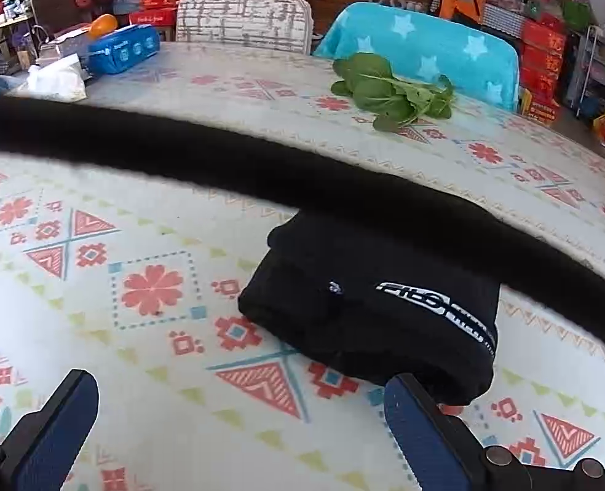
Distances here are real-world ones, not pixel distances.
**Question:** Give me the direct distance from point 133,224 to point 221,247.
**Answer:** ~9.2 cm.

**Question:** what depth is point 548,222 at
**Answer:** ~38.2 cm.

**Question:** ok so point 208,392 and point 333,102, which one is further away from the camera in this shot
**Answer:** Point 333,102.

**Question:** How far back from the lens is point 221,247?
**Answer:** ~31.5 cm.

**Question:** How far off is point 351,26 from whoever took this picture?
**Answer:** ~72.8 cm.

